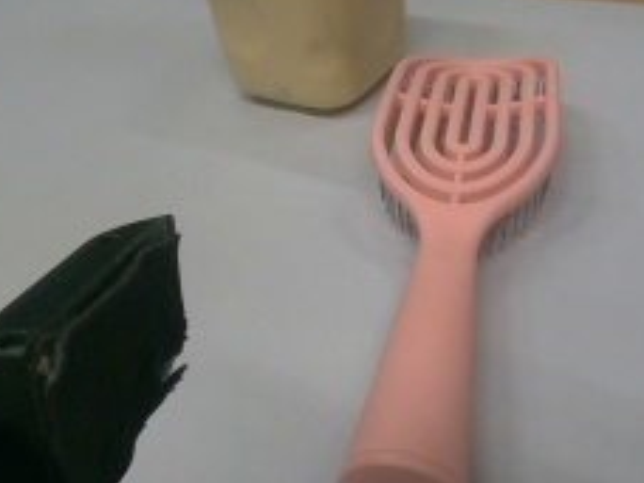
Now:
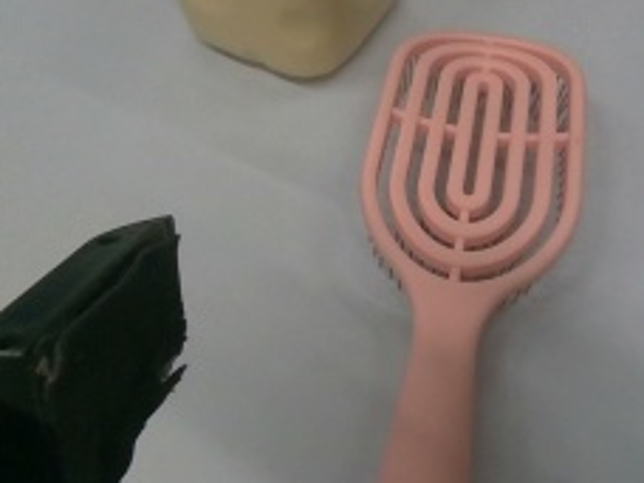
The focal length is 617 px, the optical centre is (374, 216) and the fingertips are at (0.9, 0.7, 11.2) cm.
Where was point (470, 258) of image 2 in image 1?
[467, 186]
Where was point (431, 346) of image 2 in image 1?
[436, 250]
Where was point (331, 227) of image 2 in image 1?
[350, 208]
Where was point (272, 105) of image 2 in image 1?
[301, 132]
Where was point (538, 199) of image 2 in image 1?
[522, 142]
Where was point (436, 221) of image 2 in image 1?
[437, 163]
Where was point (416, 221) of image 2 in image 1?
[421, 166]
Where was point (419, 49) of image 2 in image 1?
[419, 62]
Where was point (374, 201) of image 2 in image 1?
[383, 152]
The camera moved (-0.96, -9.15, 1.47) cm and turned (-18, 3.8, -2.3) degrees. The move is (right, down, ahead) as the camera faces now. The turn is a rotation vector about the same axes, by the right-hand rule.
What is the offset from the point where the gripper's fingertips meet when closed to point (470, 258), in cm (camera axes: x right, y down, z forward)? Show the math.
Match in image 1: (467, 186)
Lens distortion: small
Without the rotation = (467, 186) rotated by (18, -3.8, 2.3) degrees = (435, -14)
Disparity in y = -14 - 258 = -272 px
Pixels from centre = -14 - 216 = -230 px
Depth = (focal length * move down - pixels from centre * move ahead) / disparity = (617 * (-9.15) - (-230) * 1.47) / (-272) = (-5645.55 - (-338.1)) / (-272) = -5307.45 / (-272) = 19.5 cm
Right of the camera = (x - centre x) * depth / focal length = (470 - 374) * 19.5 / 617 = 3.0 cm
Down from the camera = (y - centre y) * depth / focal length = (258 - 216) * 19.5 / 617 = 1.3 cm
Offset = (right, down, depth) - fingertips = (3.0, 1.3, 19.5) - (0.9, 0.7, 11.2) = (2.1, 0.6, 8.3) cm
Between the fingers? no
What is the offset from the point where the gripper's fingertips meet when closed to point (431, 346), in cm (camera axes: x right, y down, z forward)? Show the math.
Match in image 1: (436, 250)
Lens distortion: small
Without the rotation = (436, 250) rotated by (18, -3.8, 2.3) degrees = (398, 54)
Disparity in y = 54 - 346 = -292 px
Pixels from centre = 54 - 216 = -162 px
Depth = (focal length * move down - pixels from centre * move ahead) / disparity = (617 * (-9.15) - (-162) * 1.47) / (-292) = (-5645.55 - (-238.14)) / (-292) = -5407.41 / (-292) = 18.5 cm
Right of the camera = (x - centre x) * depth / focal length = (431 - 374) * 18.5 / 617 = 1.7 cm
Down from the camera = (y - centre y) * depth / focal length = (346 - 216) * 18.5 / 617 = 3.9 cm
Offset = (right, down, depth) - fingertips = (1.7, 3.9, 18.5) - (0.9, 0.7, 11.2) = (0.8, 3.2, 7.3) cm
Between the fingers? no
